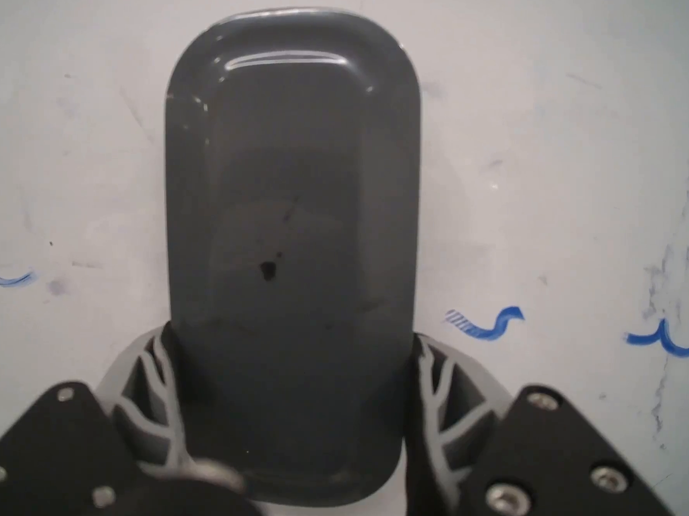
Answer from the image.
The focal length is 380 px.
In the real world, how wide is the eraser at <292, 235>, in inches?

2.4

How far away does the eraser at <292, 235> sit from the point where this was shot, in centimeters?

8.7

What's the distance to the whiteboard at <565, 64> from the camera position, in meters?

0.092

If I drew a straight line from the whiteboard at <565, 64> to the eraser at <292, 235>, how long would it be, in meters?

0.086

